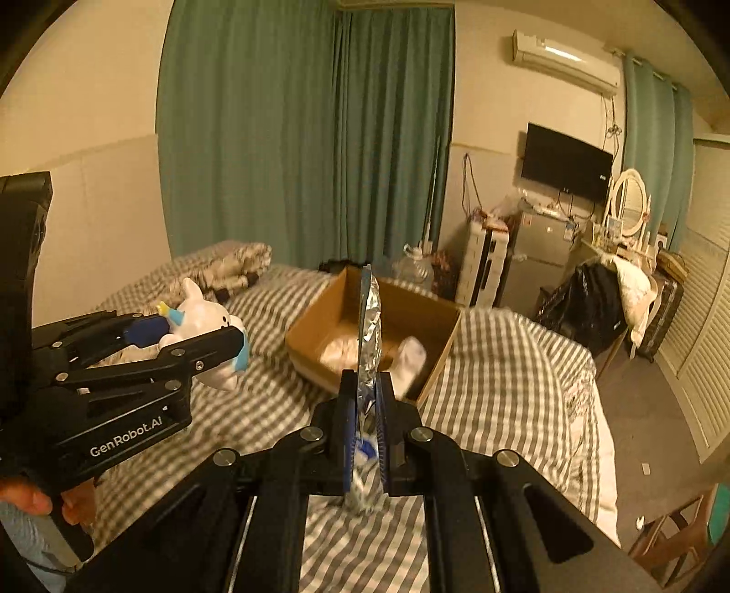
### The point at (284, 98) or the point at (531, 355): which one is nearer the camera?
the point at (531, 355)

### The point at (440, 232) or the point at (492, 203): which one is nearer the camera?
the point at (492, 203)

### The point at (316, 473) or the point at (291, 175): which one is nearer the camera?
the point at (316, 473)

